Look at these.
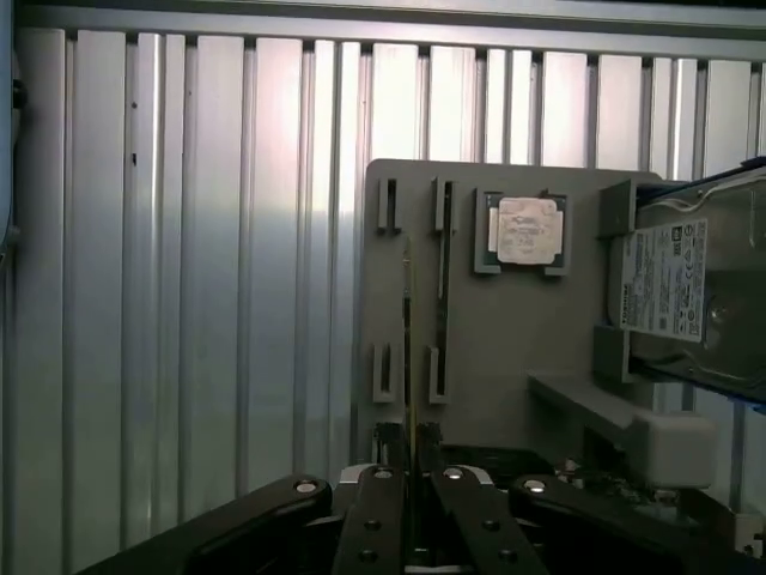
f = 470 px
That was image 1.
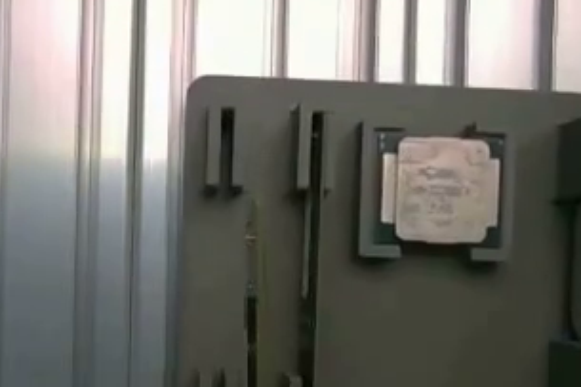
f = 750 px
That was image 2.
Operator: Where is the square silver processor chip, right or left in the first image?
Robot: right
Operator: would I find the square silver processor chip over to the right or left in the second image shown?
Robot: right
